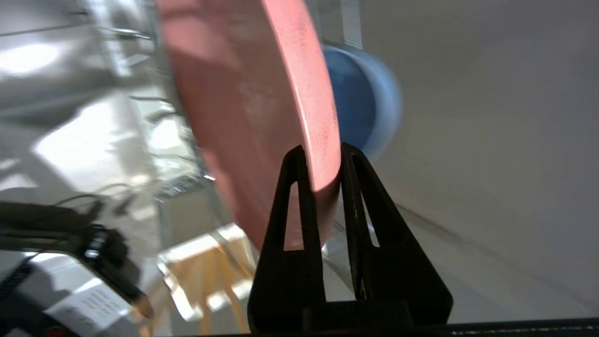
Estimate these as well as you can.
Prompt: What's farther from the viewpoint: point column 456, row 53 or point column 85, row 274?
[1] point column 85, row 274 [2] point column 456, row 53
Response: 1

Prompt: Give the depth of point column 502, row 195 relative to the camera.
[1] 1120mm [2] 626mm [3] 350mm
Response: 3

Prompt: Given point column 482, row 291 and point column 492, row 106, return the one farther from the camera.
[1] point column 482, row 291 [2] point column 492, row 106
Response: 1

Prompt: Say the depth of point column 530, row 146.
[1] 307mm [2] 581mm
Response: 1

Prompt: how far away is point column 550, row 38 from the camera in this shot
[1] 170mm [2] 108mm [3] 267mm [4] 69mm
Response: 3

